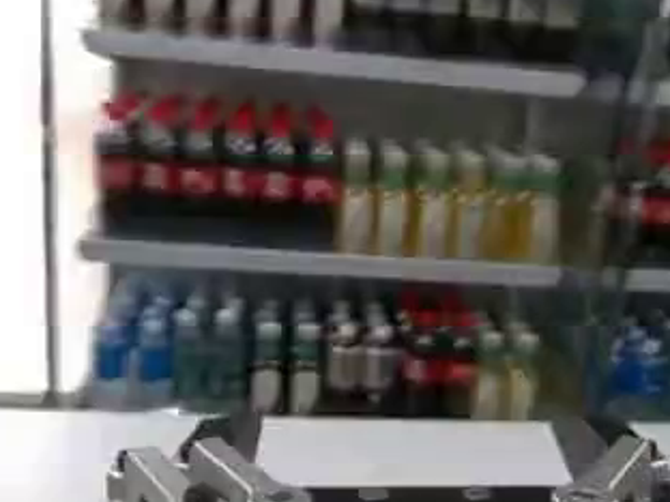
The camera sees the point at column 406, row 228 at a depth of 1.33 m.
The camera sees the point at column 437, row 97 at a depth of 1.61 m.
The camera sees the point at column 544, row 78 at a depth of 1.27 m.
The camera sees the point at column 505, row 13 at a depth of 1.28 m.
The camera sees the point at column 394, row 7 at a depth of 1.25 m.
